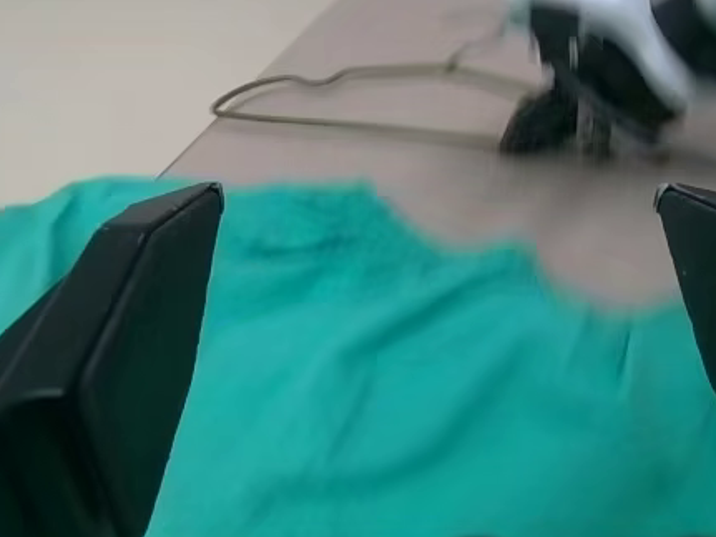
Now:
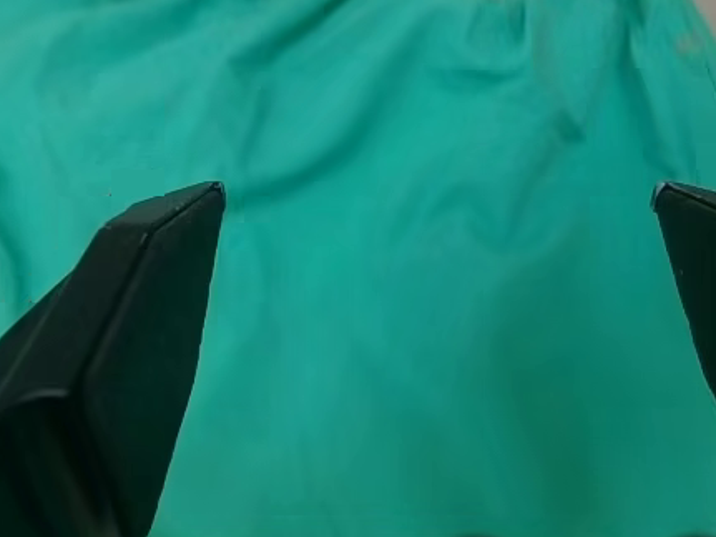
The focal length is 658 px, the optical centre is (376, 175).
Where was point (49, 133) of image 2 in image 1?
hidden
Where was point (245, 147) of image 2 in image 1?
[340, 437]
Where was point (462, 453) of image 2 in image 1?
out of view
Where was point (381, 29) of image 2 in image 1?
[486, 337]
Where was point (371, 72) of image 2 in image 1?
[470, 381]
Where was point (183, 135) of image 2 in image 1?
[287, 412]
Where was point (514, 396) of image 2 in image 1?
out of view
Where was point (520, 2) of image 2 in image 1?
[625, 333]
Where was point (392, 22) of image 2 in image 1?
[498, 333]
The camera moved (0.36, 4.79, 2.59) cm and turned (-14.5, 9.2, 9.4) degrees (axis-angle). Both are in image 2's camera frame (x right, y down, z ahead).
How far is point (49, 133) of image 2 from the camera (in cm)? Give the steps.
Match in image 1: hidden, so can't triangulate
Depth by eye ≈ 24.0 cm
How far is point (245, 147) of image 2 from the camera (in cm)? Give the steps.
Match in image 1: (340, 437)
Lens distortion: small
Without the rotation = (340, 437) rotated by (14.5, -9.2, -9.4) degrees = (266, 272)
Parallax in y = 272 − 147 = 125 px
Pixels from centre = 272 − 175 = 97 px
Depth = (focal length × move down − pixels from centre × move ahead) ÷ parallax = (658 × 4.79 − 97 × 2.59) ÷ 125 = (3151.82 − 251.23) ÷ 125 = 2900.59 ÷ 125 = 23.2 cm
